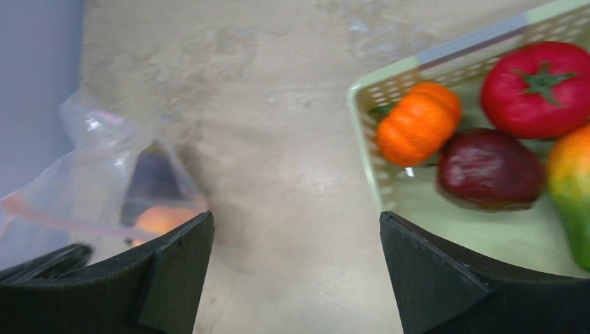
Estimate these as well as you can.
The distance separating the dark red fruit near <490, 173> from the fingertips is eighteen centimetres.
